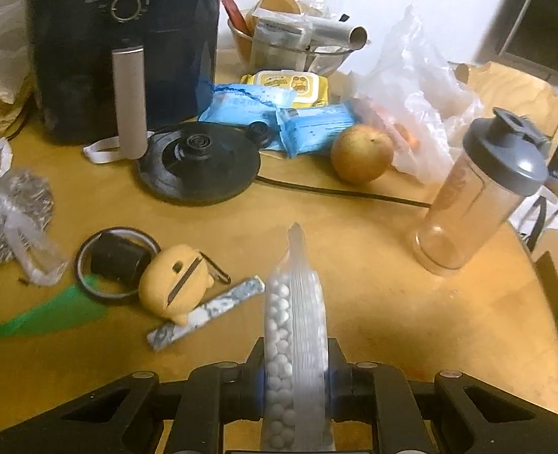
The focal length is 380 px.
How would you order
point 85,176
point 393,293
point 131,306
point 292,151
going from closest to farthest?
point 131,306, point 393,293, point 85,176, point 292,151

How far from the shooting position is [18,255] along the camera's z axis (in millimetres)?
307

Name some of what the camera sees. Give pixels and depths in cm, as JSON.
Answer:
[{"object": "yellow pouch", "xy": [171, 285], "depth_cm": 30.4}, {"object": "thin wrapped stick", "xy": [207, 314], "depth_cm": 32.9}]

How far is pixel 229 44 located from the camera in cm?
71.1

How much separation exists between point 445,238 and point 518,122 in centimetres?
15.1

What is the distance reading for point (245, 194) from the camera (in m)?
0.447

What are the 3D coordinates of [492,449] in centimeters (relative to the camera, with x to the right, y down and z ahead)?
(4.0, 4.1, 5.4)

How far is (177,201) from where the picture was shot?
0.421m

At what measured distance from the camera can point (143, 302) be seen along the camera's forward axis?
30.3 cm

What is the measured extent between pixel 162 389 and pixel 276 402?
0.033 meters

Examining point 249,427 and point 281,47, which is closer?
point 249,427

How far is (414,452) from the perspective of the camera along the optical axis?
0.189 ft

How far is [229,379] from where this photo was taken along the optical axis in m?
0.097

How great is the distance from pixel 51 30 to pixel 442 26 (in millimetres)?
1028

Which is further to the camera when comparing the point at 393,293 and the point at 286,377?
the point at 393,293

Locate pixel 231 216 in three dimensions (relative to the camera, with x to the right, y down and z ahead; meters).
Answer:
(-0.052, -0.012, 0.420)

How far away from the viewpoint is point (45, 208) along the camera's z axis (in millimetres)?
376

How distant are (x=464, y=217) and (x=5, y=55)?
0.632 m
